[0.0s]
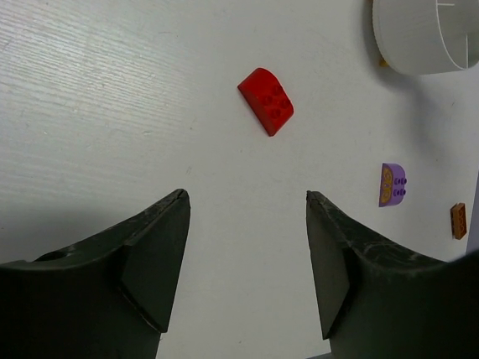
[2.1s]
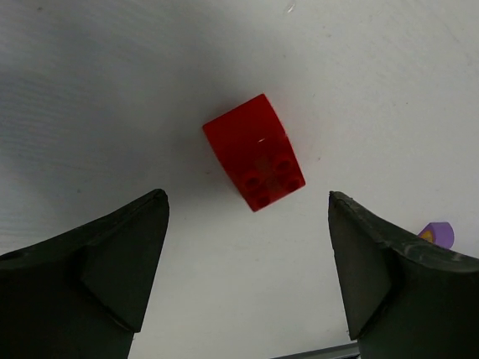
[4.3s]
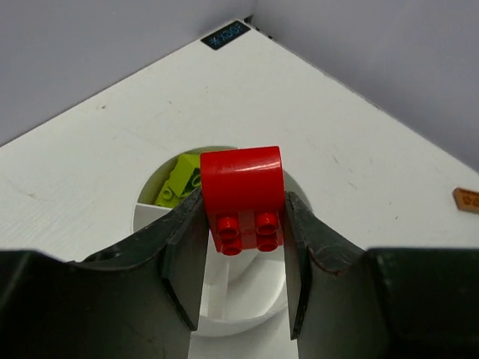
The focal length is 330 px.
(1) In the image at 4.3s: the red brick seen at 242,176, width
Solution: Approx. 3.1 cm
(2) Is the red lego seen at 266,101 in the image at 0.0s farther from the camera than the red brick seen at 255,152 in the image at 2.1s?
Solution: Yes
